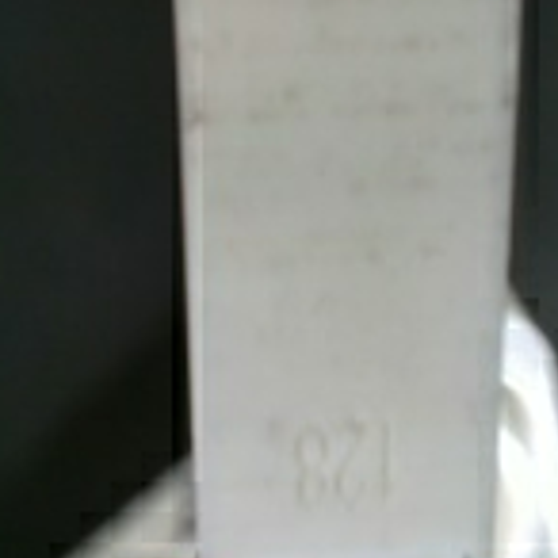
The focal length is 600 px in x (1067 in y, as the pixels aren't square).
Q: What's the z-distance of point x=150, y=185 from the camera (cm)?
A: around 15.5cm
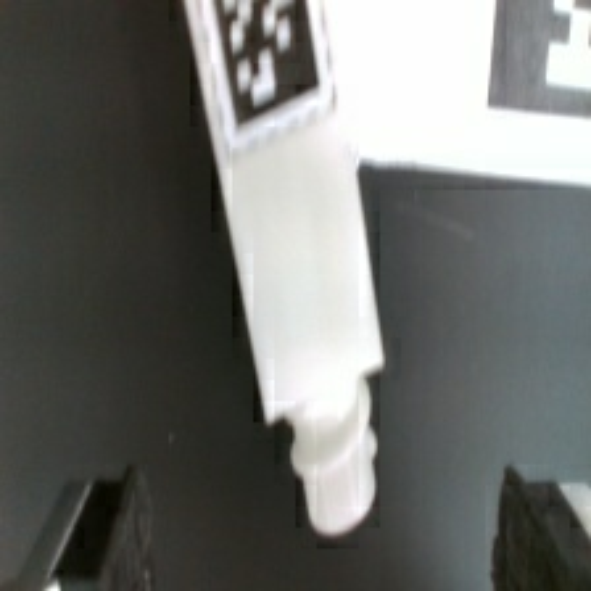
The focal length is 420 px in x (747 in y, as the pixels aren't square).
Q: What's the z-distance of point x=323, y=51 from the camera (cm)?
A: around 9.3cm
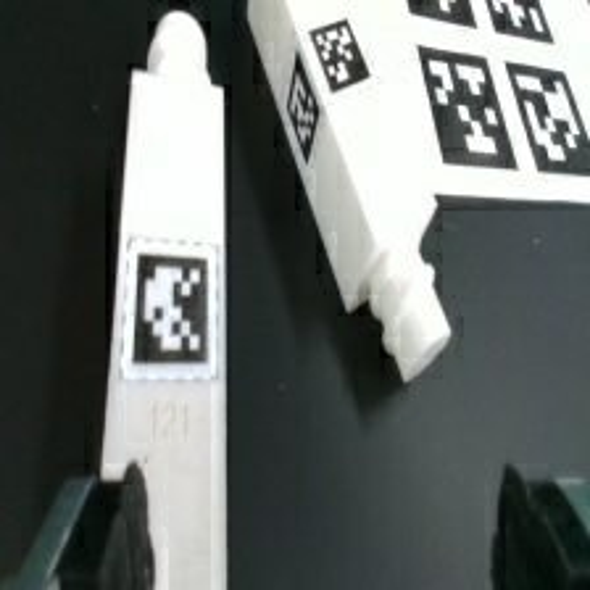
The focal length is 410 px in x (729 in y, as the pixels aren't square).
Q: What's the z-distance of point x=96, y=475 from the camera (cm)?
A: around 13.1cm
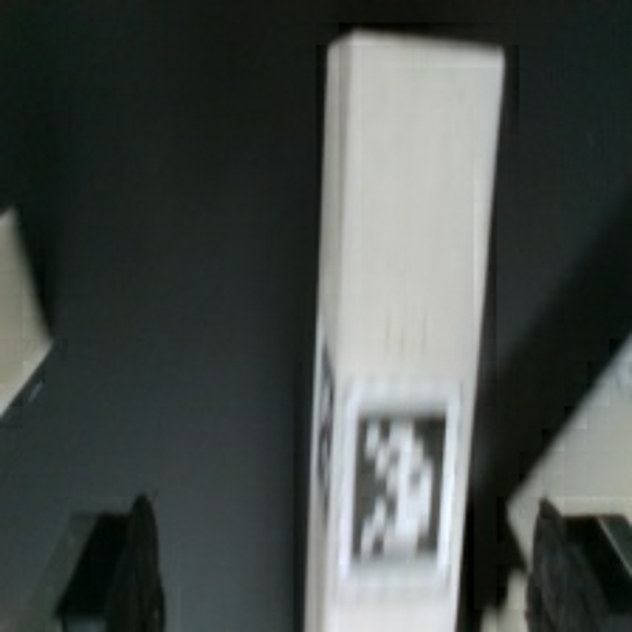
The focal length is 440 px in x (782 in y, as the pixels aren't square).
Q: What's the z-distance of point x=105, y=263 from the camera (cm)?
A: around 10.9cm
